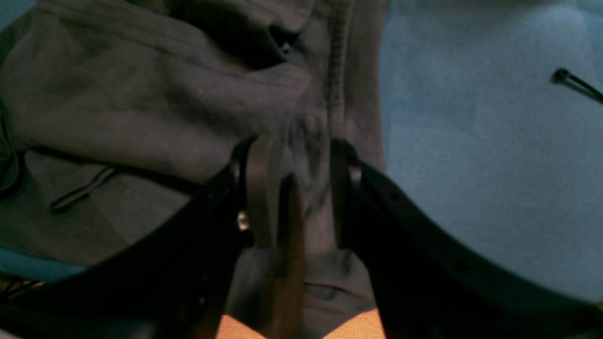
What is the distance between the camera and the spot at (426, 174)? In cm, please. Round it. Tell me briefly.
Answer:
The z-distance from the camera to the spot at (426, 174) is 14 centimeters.
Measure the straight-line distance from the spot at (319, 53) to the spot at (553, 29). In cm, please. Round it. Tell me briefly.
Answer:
A string stretched from the spot at (319, 53) to the spot at (553, 29) would measure 12 centimeters.
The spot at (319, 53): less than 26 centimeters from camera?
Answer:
Yep
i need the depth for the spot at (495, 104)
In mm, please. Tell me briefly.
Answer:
In camera coordinates, the spot at (495, 104) has a depth of 133 millimeters.
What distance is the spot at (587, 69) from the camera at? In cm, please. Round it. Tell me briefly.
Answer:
Looking through the camera, the spot at (587, 69) is about 13 centimeters away.
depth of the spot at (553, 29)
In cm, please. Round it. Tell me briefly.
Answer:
From where the picture was taken, the spot at (553, 29) is about 13 centimeters away.
